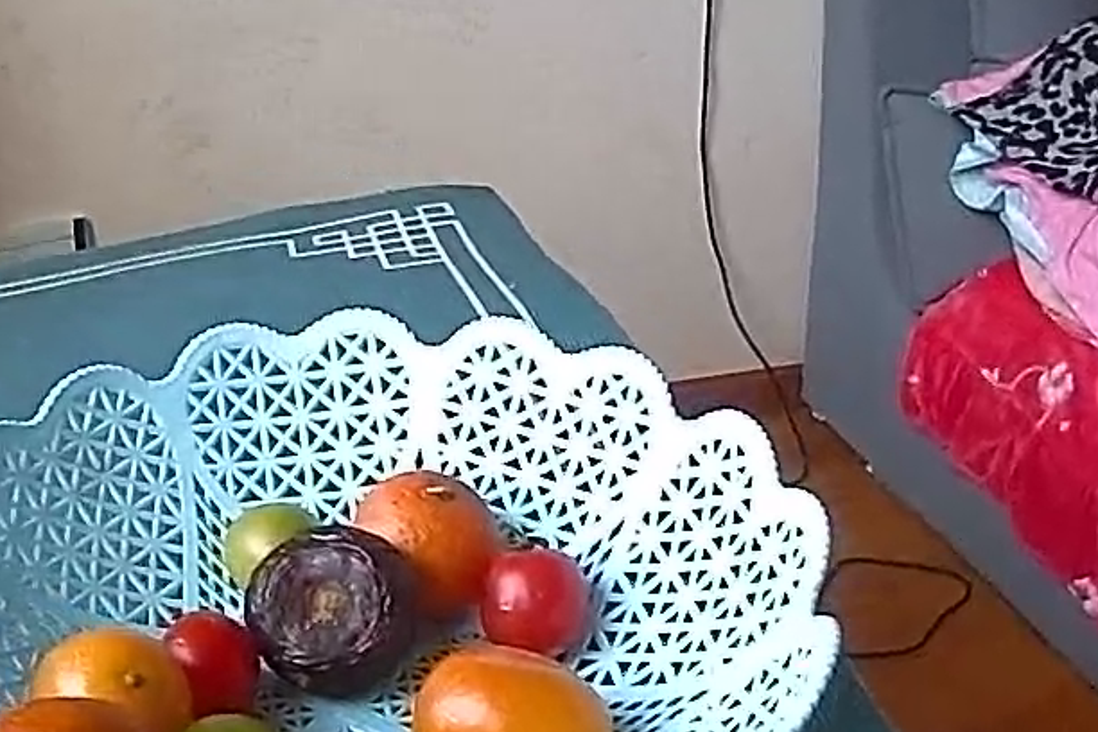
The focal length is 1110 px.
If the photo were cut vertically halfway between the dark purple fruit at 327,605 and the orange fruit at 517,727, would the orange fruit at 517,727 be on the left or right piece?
right

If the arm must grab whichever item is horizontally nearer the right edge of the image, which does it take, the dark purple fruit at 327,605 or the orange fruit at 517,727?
the orange fruit

